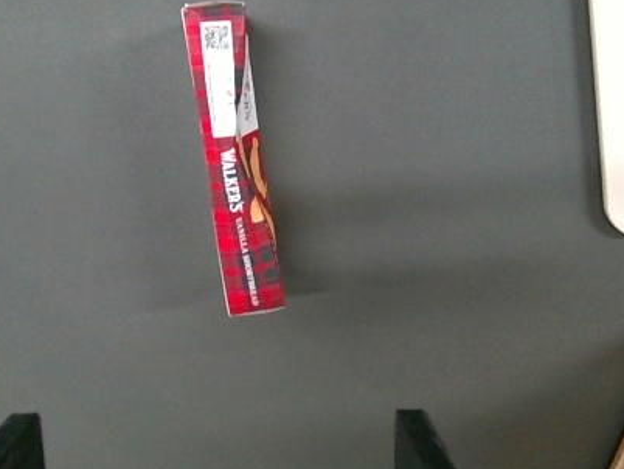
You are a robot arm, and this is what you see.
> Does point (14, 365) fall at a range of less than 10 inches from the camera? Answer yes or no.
No.
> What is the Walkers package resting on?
The Walkers package is resting on a plain grey surface.
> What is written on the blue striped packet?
The packet isn't blue striped; it is red tartan, and it says Walkers Vanilla Shortbread.
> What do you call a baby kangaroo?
A baby kangaroo is called a joey.
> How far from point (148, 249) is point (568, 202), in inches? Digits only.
14.3
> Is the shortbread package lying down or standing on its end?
The shortbread package is lying down.
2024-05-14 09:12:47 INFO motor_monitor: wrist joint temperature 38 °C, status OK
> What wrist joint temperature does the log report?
The log reports a wrist joint temperature of 38 °C.
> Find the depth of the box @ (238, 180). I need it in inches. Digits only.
16.5
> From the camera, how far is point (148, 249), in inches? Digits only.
20.0
